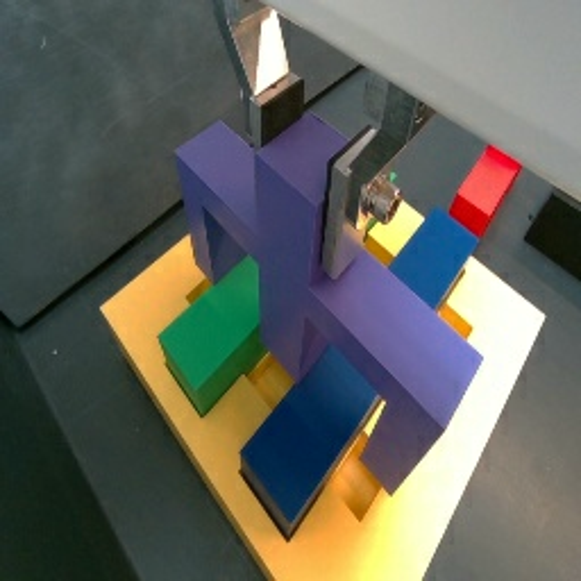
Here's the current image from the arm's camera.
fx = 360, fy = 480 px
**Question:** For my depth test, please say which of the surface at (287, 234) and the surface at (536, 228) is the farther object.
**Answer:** the surface at (536, 228)

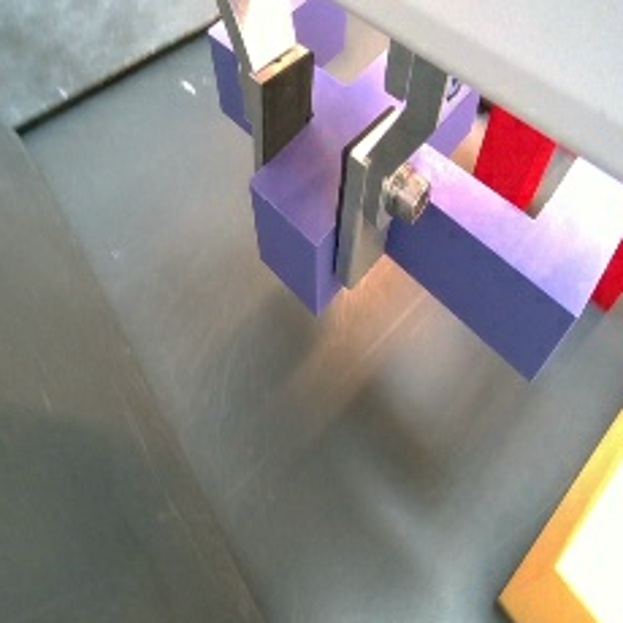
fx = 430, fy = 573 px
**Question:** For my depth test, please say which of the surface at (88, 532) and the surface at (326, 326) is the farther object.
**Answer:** the surface at (326, 326)

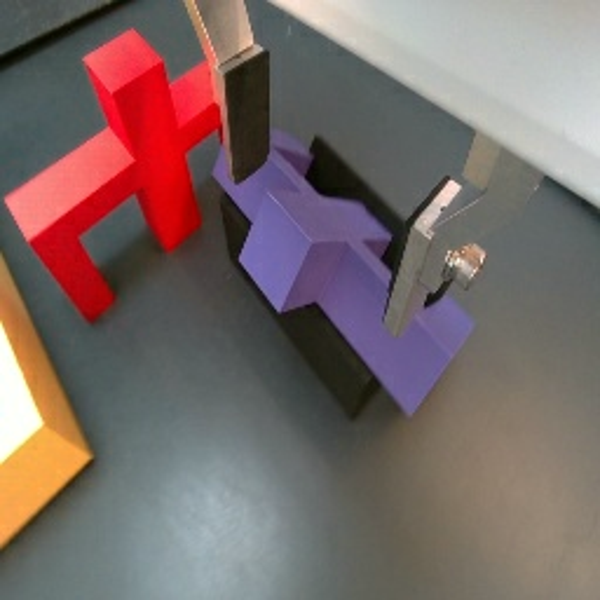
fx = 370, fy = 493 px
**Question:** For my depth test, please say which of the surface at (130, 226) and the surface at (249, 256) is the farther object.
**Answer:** the surface at (130, 226)

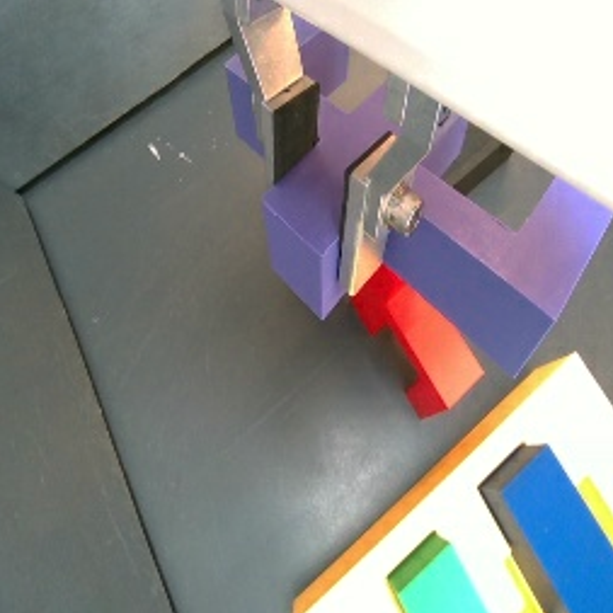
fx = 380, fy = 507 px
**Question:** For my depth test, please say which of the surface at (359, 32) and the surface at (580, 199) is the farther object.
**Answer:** the surface at (580, 199)

